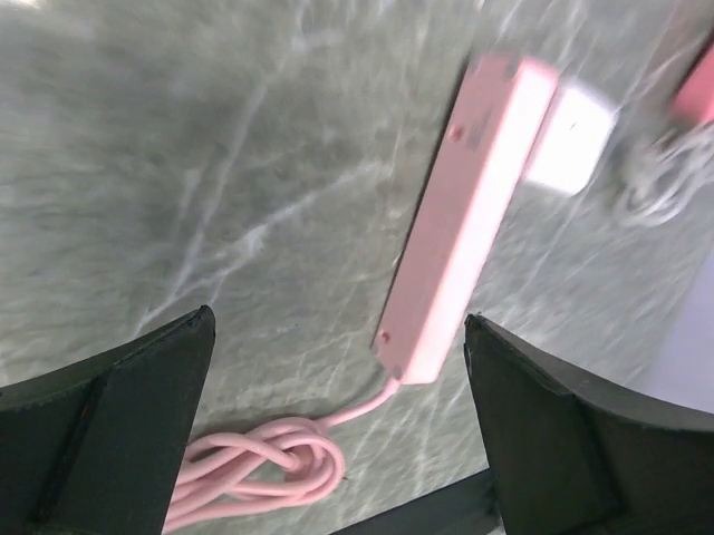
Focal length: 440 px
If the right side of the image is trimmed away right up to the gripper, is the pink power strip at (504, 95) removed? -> Yes.
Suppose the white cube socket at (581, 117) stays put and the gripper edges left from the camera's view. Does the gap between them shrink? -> No.
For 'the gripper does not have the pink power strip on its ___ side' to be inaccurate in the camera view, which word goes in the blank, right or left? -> Right.
